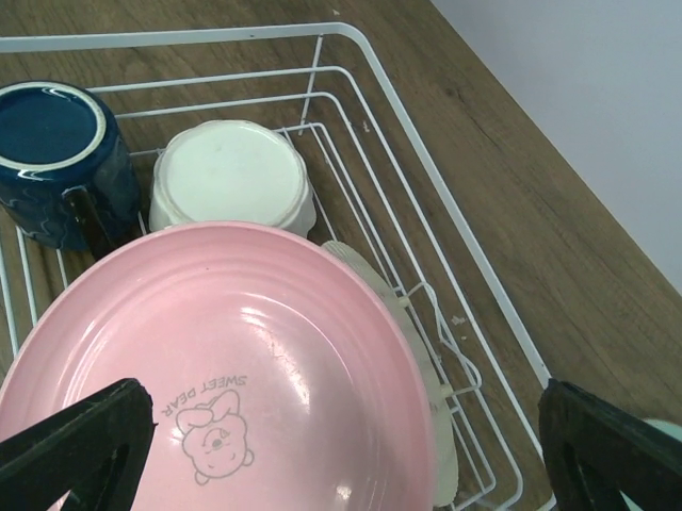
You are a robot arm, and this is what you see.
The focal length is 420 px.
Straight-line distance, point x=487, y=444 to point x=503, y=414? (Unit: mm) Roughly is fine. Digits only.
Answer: 32
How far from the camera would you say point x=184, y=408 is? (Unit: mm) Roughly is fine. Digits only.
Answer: 199
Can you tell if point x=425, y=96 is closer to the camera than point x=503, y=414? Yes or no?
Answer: No.
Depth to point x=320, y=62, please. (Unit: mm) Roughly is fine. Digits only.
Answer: 488
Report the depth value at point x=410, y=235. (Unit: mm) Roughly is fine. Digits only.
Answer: 423
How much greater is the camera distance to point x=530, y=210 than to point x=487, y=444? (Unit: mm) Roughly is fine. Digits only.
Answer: 129
